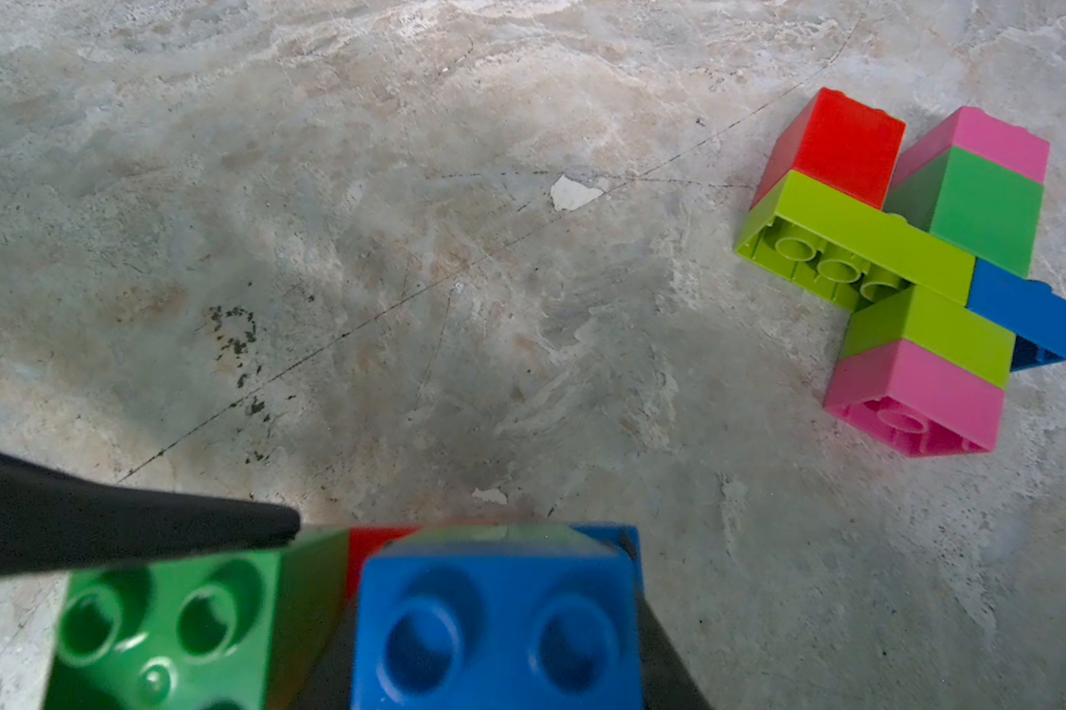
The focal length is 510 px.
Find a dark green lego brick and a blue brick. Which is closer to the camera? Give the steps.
Dark green lego brick: at (968, 201), depth ≈ 18.3 cm
Blue brick: at (494, 613), depth ≈ 5.7 cm
Depths: 5.7 < 18.3
Closer: blue brick
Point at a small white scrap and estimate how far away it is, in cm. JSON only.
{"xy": [573, 195], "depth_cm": 21.1}
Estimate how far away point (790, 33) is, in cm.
24.9
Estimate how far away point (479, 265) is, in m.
0.198
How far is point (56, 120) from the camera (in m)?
0.210
